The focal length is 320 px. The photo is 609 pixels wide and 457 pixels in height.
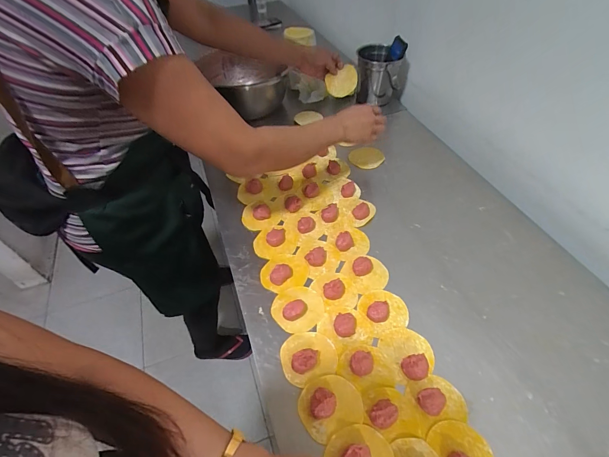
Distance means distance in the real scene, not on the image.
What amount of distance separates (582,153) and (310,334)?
0.580 meters

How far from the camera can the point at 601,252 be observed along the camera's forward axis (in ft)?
1.892

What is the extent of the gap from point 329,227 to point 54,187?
0.495 m

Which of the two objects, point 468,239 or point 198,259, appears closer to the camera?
point 468,239

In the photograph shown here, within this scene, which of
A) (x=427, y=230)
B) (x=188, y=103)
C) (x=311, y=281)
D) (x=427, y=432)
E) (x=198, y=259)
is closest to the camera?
(x=427, y=432)

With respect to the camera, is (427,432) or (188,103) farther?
(188,103)

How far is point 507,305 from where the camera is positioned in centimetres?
52.8

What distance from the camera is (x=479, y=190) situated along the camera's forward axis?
0.711 metres

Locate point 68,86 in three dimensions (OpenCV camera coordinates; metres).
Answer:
(-0.310, -0.187, 0.420)

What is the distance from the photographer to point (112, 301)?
156.7 cm

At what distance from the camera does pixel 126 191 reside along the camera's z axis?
1.899 feet

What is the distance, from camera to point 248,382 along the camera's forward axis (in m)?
1.231

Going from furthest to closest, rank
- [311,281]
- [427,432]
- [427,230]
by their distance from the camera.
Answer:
1. [427,230]
2. [311,281]
3. [427,432]

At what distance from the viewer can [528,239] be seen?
63.2 centimetres

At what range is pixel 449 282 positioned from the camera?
1.851 feet

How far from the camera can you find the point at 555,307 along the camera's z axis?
1.722 feet

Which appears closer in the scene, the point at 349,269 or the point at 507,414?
the point at 507,414

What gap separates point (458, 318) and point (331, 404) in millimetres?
254

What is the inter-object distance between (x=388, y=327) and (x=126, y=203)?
0.511m

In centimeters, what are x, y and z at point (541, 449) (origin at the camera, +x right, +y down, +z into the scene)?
(29.8, 27.9, 40.3)

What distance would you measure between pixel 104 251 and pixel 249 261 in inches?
11.25

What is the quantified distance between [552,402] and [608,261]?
30.4 centimetres

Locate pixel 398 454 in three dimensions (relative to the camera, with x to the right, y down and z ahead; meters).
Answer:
(0.119, 0.286, 0.405)
